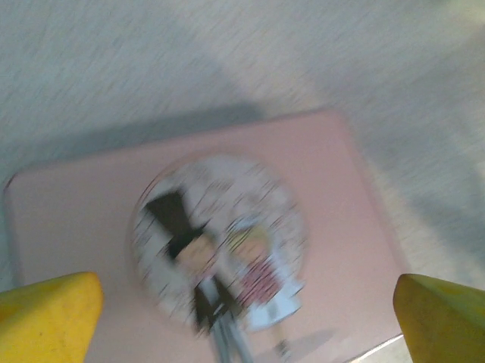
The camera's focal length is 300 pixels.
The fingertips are 18.0 cm off the floor.
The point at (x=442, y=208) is 0.0 cm above the floor.
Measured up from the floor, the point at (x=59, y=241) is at 8.5 cm.
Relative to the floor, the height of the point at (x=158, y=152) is 8.5 cm.
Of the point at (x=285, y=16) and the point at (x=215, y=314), the point at (x=215, y=314) is higher.
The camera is 27.6 cm above the floor.
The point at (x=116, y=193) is 8.5 cm above the floor.
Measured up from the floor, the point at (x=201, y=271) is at 8.5 cm.
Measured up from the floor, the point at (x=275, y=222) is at 8.5 cm.
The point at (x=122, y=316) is 8.5 cm above the floor.
